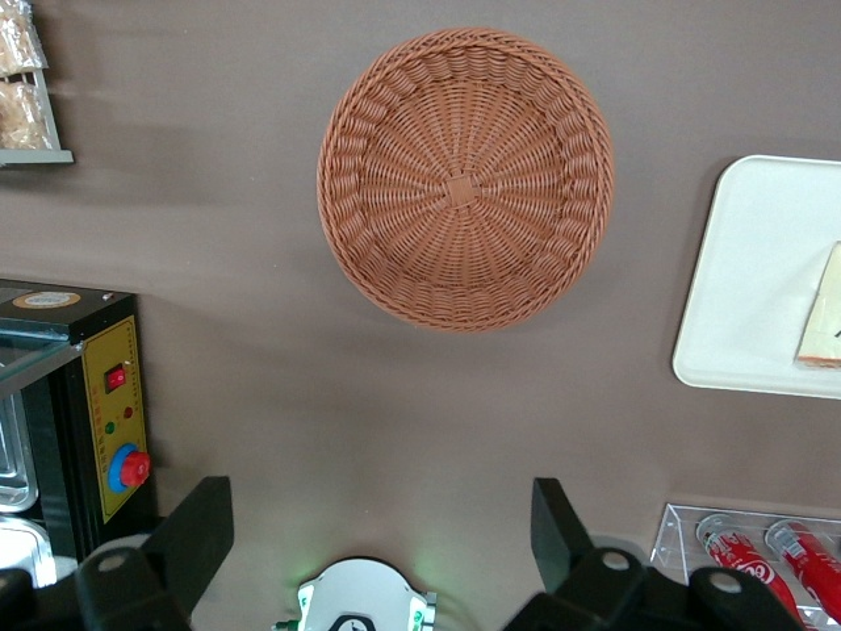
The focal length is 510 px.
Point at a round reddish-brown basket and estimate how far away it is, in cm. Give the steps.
Location: (465, 163)
Edge pixels: (465, 29), (465, 330)
Apparent span = 330 − 29 = 301 px
Actual span ≈ 28.8 cm
Distance = focal length × actual span / apparent span = 510 × 28.8 / 301 = 48.8 cm
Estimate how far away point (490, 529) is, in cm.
69.7
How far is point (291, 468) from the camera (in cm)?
67.9
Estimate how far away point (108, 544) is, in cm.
59.1
